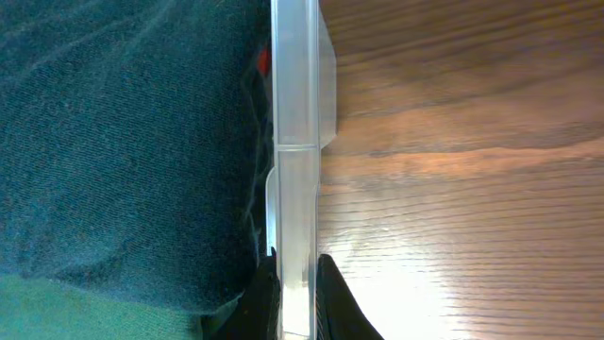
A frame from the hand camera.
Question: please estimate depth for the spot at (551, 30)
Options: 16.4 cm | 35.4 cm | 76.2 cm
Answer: 16.4 cm

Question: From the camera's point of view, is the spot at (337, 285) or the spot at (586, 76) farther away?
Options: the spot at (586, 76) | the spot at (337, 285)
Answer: the spot at (586, 76)

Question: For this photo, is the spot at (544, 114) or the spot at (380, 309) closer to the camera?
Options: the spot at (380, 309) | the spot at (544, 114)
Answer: the spot at (544, 114)

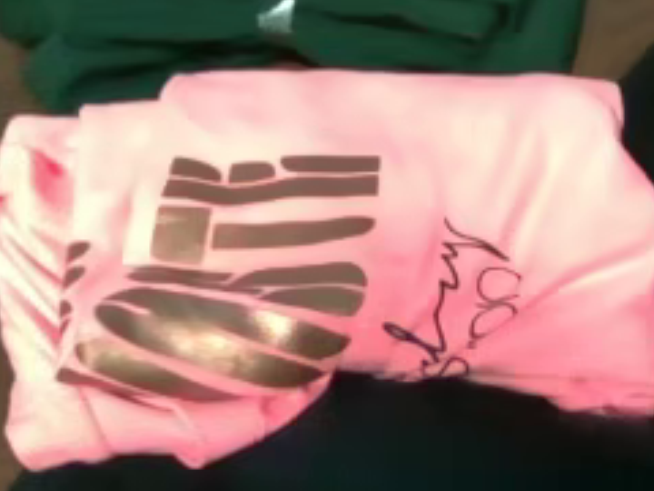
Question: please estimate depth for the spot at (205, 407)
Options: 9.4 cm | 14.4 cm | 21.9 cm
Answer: 21.9 cm

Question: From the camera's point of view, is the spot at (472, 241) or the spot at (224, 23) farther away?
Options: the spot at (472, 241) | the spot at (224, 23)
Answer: the spot at (224, 23)

